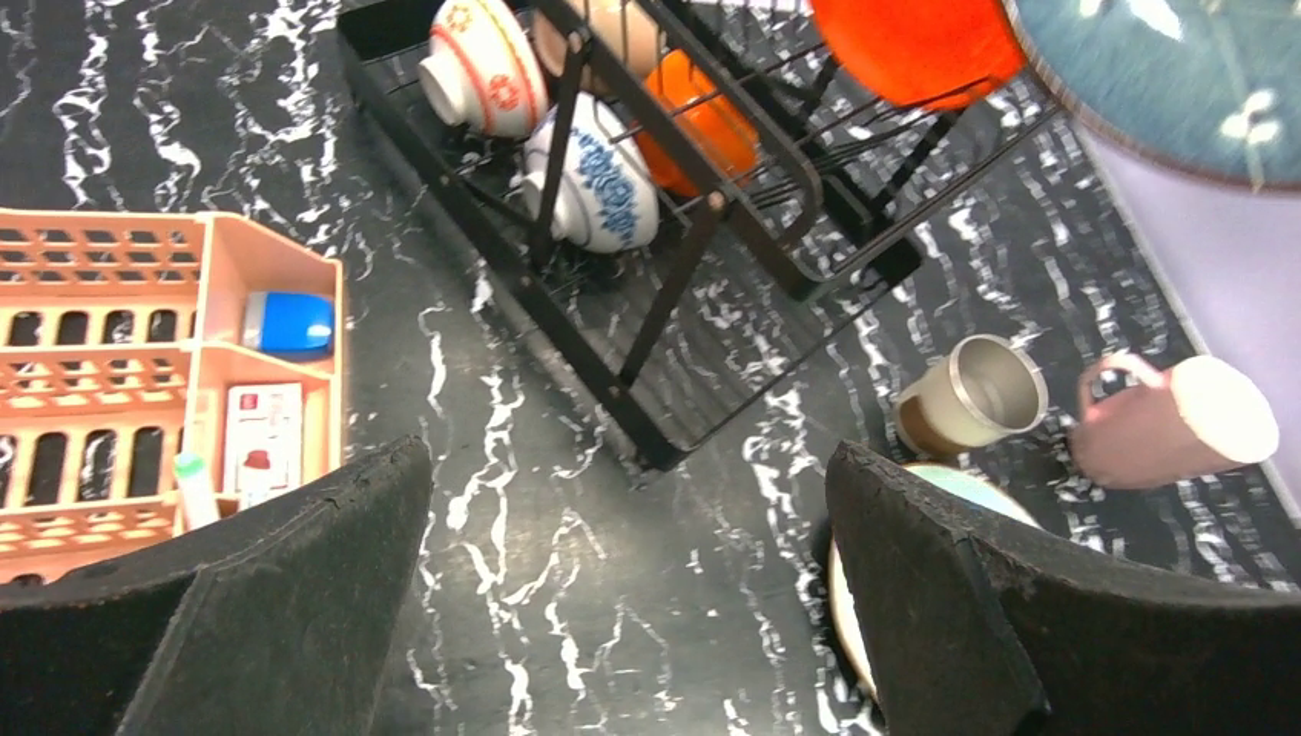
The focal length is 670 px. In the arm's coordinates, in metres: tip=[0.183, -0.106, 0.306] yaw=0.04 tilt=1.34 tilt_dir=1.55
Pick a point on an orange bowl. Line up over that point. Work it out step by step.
Orange bowl: at (933, 52)
Going straight down, the gripper lands at: (510, 606)
Gap right in the image ≈ 0.168 m
Gap up in the image ≈ 0.244 m
Image right, in the arm's axes = (cos(yaw), sin(yaw)) = (cos(0.04), sin(0.04)) = (0.999, 0.040)
Image up, in the arm's axes = (-sin(yaw), cos(yaw)) = (-0.040, 0.999)
Move = gap right × image right + gap up × image up = 0.168 × (0.999, 0.040) + 0.244 × (-0.040, 0.999) = (0.158, 0.250) m
Goal = tip + move = (0.183, -0.106) + (0.158, 0.250) = (0.341, 0.144) m
Distance to move = √(0.158² + 0.250²) = 0.296 m
Lined up before the move (within 0.02 m)? 0.296 ≥ 0.02, so no
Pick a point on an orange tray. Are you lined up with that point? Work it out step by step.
Orange tray: at (106, 272)
Going straight down, the gripper lands at: (510, 606)
Gap right in the image ≈ -0.261 m
Gap up in the image ≈ 0.178 m
Image right, in the arm's axes = (cos(yaw), sin(yaw)) = (cos(0.04), sin(0.04)) = (0.999, 0.040)
Image up, in the arm's axes = (-sin(yaw), cos(yaw)) = (-0.040, 0.999)
Move = gap right × image right + gap up × image up = -0.261 × (0.999, 0.040) + 0.178 × (-0.040, 0.999) = (-0.268, 0.167) m
Goal = tip + move = (0.183, -0.106) + (-0.268, 0.167) = (-0.085, 0.061) m
Distance to move = √((-0.268)² + 0.167²) = 0.316 m
Lined up (within 0.02 m)? 0.316 ≥ 0.02, so no
